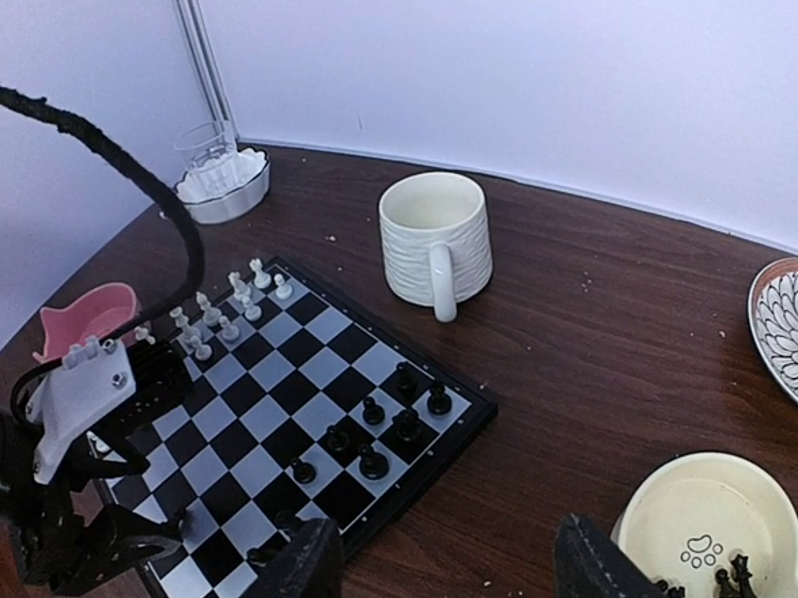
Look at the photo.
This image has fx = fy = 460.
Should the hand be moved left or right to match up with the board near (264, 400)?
I'm going with left.
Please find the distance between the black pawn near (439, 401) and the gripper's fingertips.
The fingertips are 23.1 centimeters from the black pawn near (439, 401).
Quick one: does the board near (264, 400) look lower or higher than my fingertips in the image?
The board near (264, 400) is higher in the image.
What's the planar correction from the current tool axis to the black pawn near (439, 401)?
To line the gripper up with the black pawn near (439, 401) in its own frame, it should move 0.4 centimeters left and 11.1 centimeters down.
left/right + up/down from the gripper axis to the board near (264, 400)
To center the board near (264, 400) on the tool axis, the gripper moves 14.1 centimeters left and 12.4 centimeters down.
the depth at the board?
Looks like 33.8 centimeters.
